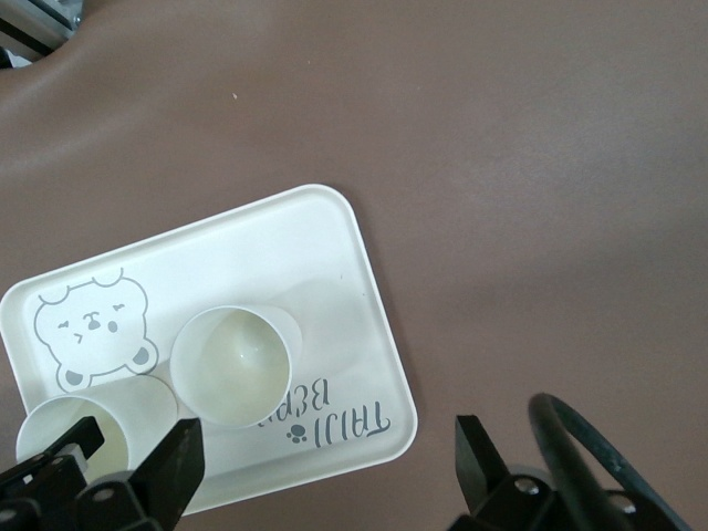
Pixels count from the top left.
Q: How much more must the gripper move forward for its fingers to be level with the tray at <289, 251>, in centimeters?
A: 18.2 cm
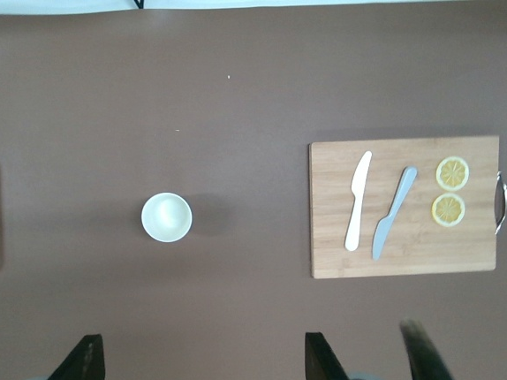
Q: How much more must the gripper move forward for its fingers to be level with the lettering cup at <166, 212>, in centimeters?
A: 44.0 cm
